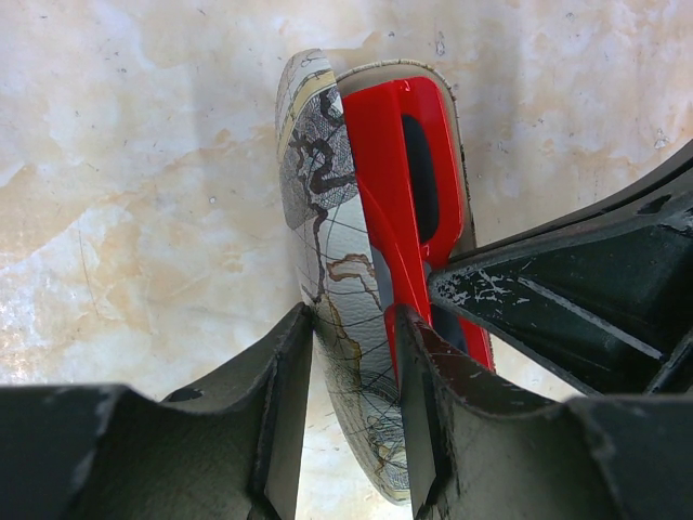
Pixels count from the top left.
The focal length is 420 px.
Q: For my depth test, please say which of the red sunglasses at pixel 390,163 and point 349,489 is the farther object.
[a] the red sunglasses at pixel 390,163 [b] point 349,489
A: b
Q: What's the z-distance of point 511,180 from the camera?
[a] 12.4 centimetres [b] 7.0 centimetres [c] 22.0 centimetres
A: c
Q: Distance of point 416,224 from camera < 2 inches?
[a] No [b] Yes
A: a
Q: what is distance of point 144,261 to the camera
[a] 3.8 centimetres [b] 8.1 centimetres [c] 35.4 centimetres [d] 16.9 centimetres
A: d
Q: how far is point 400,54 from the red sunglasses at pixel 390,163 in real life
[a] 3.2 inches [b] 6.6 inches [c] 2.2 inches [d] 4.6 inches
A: a
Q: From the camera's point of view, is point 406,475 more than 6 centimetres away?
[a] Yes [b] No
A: a
